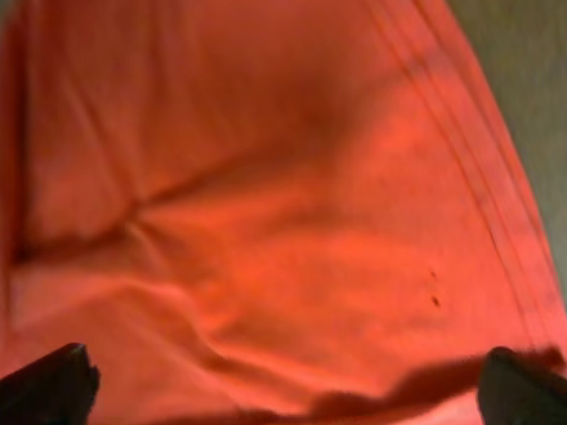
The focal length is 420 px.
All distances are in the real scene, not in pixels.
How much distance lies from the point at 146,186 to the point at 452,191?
14.9 centimetres

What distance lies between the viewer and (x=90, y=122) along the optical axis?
0.738 feet

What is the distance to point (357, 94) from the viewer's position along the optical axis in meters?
0.171

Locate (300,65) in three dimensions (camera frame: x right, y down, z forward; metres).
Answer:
(0.007, -0.062, 0.177)

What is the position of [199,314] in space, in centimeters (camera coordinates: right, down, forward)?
(-4.5, 5.4, 22.1)

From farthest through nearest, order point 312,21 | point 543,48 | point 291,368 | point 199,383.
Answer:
point 199,383
point 291,368
point 312,21
point 543,48

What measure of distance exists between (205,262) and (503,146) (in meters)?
0.144

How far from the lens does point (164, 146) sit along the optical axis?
0.210m

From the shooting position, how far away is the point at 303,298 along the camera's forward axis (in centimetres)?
19.7

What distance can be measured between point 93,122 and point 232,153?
0.279ft

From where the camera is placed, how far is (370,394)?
0.633 ft

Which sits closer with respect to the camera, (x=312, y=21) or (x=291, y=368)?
(x=312, y=21)

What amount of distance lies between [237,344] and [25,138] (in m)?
0.173

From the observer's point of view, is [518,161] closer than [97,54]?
Yes

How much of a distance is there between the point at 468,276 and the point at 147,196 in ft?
0.521

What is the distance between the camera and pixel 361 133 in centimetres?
17.3

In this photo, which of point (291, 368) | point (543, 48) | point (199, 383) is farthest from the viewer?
point (199, 383)

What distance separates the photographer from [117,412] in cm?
26.2

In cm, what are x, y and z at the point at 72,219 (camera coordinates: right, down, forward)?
(-12.2, 0.4, 24.2)

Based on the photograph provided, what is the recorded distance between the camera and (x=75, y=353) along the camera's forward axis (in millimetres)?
88

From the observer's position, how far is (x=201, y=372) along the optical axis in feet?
0.751

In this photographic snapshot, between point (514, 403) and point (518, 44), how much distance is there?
0.124 metres
